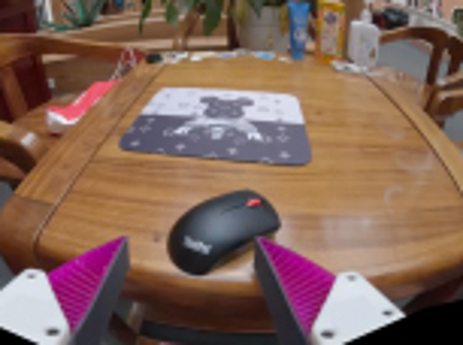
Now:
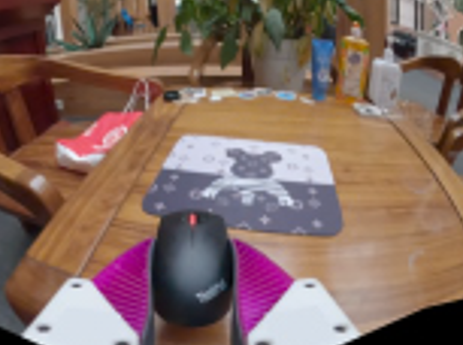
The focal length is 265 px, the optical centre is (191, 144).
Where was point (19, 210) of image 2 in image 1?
[12, 173]
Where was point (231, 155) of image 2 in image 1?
[205, 102]
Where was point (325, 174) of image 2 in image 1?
[295, 115]
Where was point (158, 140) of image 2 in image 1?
[139, 93]
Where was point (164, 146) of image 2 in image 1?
[144, 98]
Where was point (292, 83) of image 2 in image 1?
[274, 48]
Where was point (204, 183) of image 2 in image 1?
[177, 123]
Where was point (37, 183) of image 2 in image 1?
[28, 139]
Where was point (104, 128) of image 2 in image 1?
[92, 96]
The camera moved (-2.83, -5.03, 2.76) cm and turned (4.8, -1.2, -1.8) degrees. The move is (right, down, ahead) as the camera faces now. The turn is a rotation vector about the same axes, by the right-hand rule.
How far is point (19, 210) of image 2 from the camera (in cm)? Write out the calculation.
Match in image 1: (12, 173)
Lens distortion: too large to triangulate
Depth by eye ≈ 55.9 cm
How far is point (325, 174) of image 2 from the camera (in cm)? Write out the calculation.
Match in image 1: (295, 115)
Lens distortion: too large to triangulate
Depth by eye ≈ 35.7 cm
